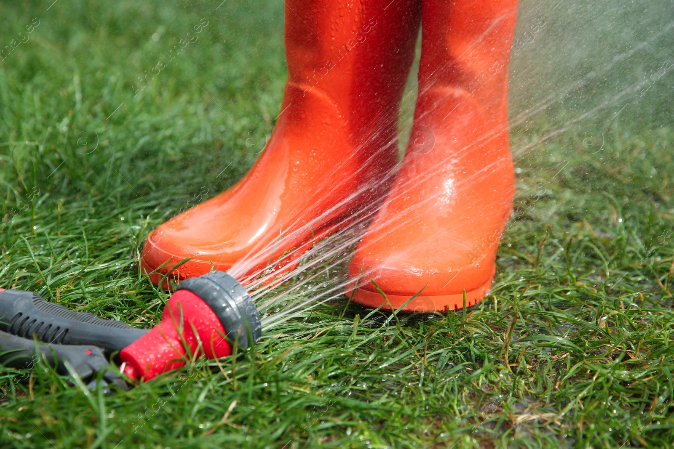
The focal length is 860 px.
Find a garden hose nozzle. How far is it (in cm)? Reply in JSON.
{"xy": [196, 326], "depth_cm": 50.0}
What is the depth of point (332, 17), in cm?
61.1
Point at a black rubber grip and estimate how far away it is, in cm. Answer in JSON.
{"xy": [228, 306], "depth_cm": 49.6}
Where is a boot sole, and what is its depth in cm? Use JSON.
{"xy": [422, 299], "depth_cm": 57.0}
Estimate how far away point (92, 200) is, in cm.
74.0
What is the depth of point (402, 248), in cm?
58.0
